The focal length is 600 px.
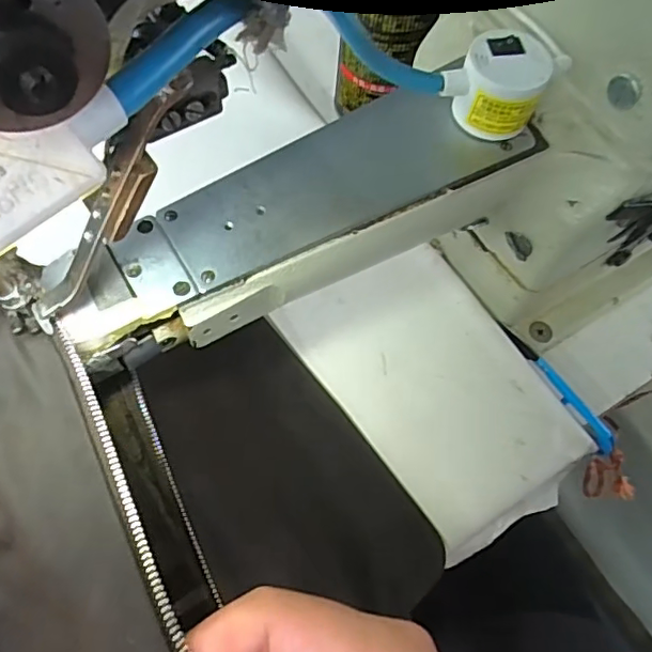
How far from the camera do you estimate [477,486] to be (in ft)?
1.100

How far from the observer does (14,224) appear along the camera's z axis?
0.114m

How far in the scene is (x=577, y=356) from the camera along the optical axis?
40.3 centimetres

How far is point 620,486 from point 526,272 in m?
0.150

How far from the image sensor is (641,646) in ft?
2.889

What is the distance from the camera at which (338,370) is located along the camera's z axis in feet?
1.203

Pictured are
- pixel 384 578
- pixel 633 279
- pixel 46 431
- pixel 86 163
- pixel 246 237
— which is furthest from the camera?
pixel 633 279

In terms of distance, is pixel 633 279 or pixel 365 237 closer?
pixel 365 237

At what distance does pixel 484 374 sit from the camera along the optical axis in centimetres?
36.3

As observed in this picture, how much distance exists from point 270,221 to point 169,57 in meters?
0.120

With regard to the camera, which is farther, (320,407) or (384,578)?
(320,407)

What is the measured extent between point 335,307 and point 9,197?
28.1cm

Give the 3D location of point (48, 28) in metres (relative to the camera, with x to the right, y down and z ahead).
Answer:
(-0.042, -0.045, 0.090)

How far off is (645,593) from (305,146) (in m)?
0.764

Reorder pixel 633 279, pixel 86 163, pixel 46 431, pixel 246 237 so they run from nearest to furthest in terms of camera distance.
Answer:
1. pixel 86 163
2. pixel 46 431
3. pixel 246 237
4. pixel 633 279

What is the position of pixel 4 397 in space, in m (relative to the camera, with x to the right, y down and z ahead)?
(-0.111, 0.025, 0.206)

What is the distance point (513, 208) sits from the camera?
0.303 m

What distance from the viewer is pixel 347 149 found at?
0.876 ft

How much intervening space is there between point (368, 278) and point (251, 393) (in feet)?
0.373

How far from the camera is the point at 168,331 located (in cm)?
24.1

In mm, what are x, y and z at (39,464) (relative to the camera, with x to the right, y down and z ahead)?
(-95, 46, 197)

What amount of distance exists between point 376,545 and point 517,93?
23.1cm

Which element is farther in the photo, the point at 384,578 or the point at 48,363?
the point at 384,578
